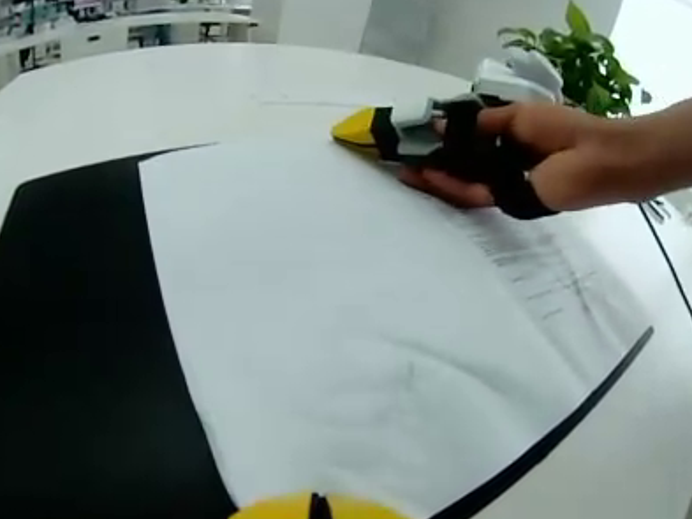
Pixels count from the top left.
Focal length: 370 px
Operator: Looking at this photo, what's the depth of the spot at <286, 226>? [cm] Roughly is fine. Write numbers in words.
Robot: twenty-two centimetres
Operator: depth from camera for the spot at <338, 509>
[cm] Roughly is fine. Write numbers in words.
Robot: nine centimetres
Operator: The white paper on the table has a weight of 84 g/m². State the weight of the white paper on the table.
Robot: 84 g/m²
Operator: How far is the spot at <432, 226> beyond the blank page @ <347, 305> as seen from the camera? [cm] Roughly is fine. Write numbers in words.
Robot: eight centimetres
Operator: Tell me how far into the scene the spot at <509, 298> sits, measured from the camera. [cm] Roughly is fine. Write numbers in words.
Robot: twenty-two centimetres
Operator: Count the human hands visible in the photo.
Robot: There is one human hand.
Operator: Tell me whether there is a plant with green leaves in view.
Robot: Yes, there is.
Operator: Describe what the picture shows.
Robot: A hand holds a device with a yellow tip over white sheets and a black mat on a white table, with a leafy plant and a bright room behind.
